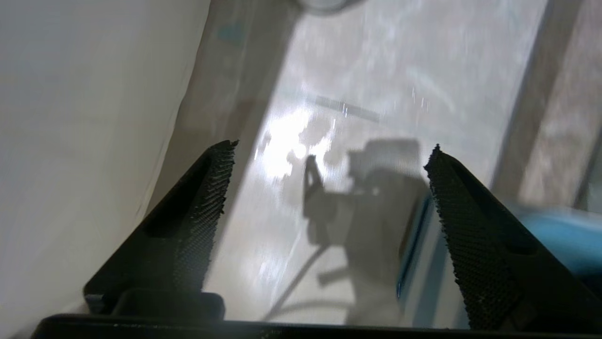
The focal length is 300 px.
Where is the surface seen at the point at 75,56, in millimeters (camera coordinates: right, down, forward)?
(-142, -70, 192)

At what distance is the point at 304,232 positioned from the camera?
293 millimetres

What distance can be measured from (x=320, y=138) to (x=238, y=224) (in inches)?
4.57

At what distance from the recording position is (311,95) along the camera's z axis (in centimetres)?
28.9

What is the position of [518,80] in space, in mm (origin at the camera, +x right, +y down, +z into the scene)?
(194, -77, 267)

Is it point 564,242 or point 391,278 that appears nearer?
point 564,242

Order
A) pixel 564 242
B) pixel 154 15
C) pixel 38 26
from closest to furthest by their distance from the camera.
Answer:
pixel 564 242 < pixel 38 26 < pixel 154 15

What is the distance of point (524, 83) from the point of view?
265 millimetres

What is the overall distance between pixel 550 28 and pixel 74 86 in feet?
1.20

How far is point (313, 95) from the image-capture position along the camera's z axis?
28.9 centimetres

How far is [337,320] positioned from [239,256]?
0.12 m

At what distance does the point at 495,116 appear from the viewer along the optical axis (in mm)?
271

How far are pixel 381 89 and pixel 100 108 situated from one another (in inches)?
9.11

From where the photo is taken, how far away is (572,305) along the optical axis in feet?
0.21

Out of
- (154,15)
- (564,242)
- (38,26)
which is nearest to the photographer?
(564,242)

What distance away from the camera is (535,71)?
254mm

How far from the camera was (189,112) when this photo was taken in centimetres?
30.2

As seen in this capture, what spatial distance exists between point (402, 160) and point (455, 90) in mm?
78

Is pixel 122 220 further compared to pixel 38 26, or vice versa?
pixel 122 220

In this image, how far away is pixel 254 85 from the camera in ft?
0.97

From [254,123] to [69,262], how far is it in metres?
0.20

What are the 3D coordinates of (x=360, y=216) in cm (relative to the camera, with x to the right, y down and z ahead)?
(5.6, 4.6, 28.6)

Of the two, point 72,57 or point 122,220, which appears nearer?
point 72,57
